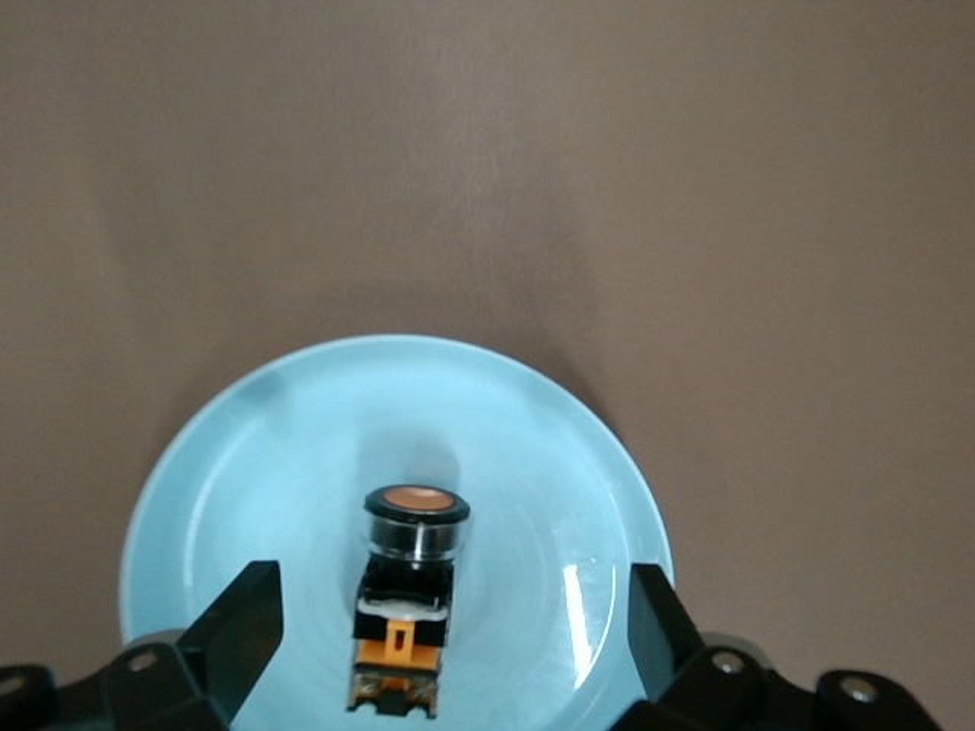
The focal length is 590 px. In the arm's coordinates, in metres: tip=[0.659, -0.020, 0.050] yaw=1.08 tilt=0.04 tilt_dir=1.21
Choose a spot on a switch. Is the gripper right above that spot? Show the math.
Switch: pixel (404, 597)
Where the gripper would land: (457, 558)
Error right in the image ≈ -0.017 m
Error up in the image ≈ -0.009 m
Image right, in the arm's axes = (cos(yaw), sin(yaw)) = (cos(1.08), sin(1.08)) = (0.471, 0.882)
Image up, in the arm's axes = (-sin(yaw), cos(yaw)) = (-0.882, 0.471)
Move = error right · image right + error up · image up = -0.017 · (0.471, 0.882) + (-0.009) · (-0.882, 0.471) = (0.000, -0.019) m
Target = tip + move = (0.659, -0.020) + (0.000, -0.019) = (0.659, -0.039) m
Distance to move = √(0.000² + (-0.019)²) = 0.019 m
Lined up (within 0.02 m)? 0.019 < 0.02, so yes
